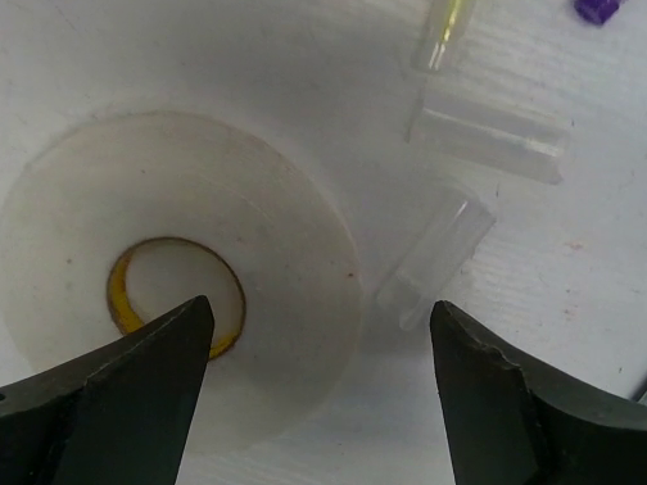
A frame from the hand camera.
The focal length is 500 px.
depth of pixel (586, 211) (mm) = 141
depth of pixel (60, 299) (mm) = 158
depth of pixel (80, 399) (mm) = 77
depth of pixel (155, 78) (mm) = 138
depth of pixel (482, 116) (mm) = 135
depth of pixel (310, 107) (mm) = 138
